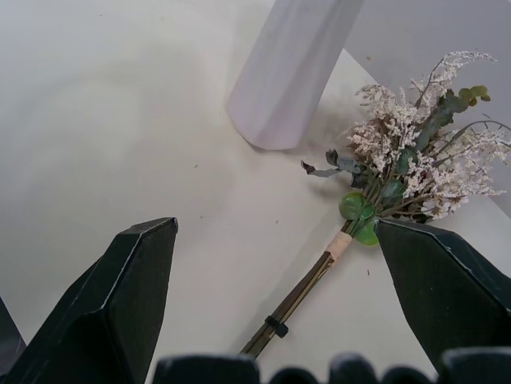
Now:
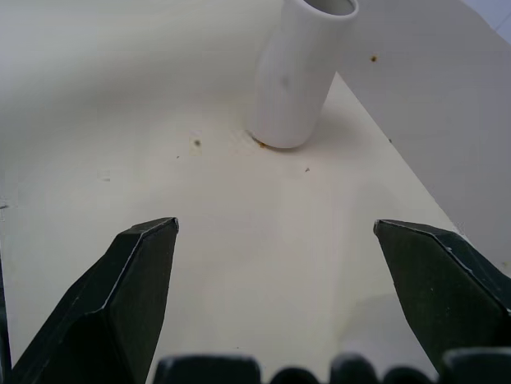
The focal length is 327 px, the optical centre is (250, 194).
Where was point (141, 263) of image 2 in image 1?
on the gripper
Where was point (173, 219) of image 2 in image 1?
on the gripper
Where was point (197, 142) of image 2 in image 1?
out of view
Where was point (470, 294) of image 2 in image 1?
on the gripper
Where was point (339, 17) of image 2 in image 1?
out of view
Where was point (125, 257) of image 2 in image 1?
on the gripper
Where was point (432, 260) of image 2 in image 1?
on the gripper
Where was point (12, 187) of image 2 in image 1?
out of view
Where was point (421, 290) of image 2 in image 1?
on the gripper
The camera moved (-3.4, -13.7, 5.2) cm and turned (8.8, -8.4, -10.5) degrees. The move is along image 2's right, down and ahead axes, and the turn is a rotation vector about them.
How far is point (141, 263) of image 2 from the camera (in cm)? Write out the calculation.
In image 1: it moves with the camera, so can't triangulate
Depth ≈ 7.1 cm
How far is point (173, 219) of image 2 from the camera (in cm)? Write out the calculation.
In image 1: it moves with the camera, so can't triangulate
Depth ≈ 10.3 cm
